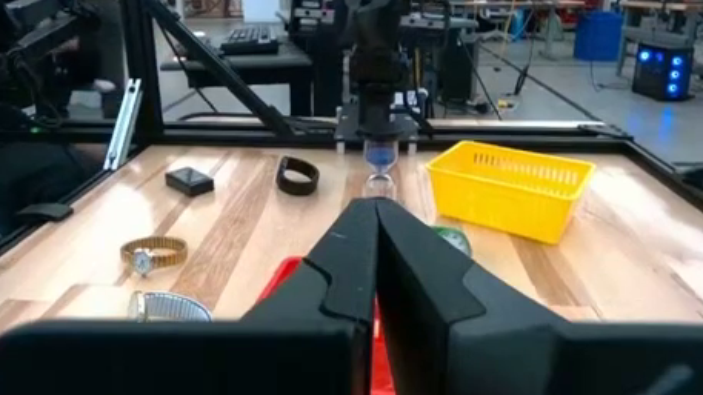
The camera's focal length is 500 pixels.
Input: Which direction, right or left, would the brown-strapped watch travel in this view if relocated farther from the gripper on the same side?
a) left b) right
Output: a) left
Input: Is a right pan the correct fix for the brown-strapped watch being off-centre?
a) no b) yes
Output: a) no
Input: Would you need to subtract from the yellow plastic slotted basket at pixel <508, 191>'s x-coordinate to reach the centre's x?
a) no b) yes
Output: b) yes
